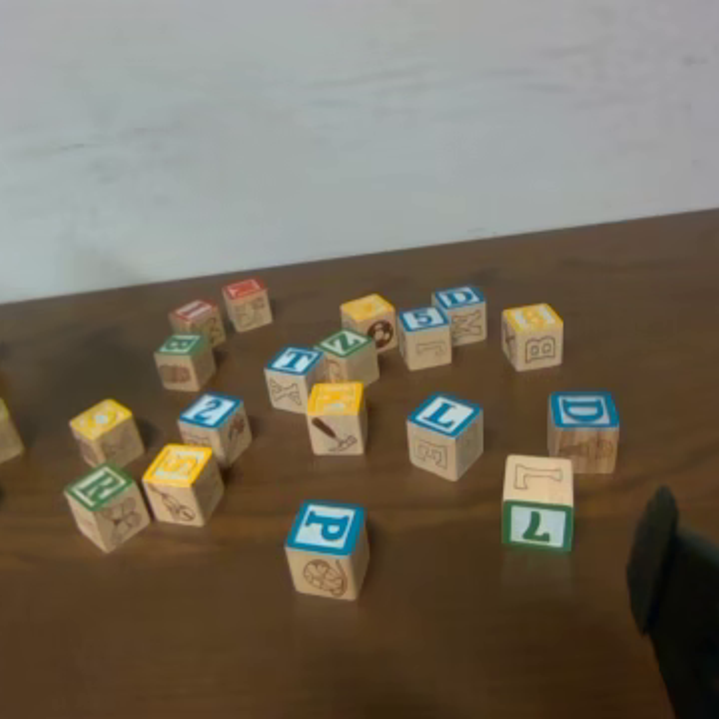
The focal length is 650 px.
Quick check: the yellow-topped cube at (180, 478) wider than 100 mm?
no
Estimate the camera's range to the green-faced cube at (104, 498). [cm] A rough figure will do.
33 cm, roughly.
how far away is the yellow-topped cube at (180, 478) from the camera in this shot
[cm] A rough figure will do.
Looks like 33 cm.
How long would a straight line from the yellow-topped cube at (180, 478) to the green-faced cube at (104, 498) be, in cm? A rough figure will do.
It comes to 4 cm.
